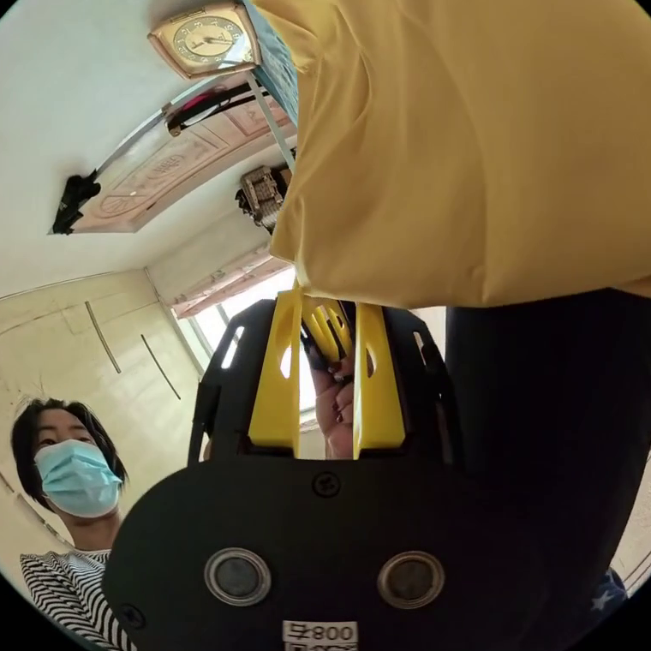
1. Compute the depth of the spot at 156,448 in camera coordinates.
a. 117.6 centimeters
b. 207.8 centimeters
b
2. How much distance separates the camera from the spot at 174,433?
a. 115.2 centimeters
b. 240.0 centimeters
b
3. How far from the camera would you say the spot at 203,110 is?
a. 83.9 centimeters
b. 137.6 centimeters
a
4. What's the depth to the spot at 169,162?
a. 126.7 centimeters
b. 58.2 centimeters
a
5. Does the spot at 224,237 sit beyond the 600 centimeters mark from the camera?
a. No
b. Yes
a
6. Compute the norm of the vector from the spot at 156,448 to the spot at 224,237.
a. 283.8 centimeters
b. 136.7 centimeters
a
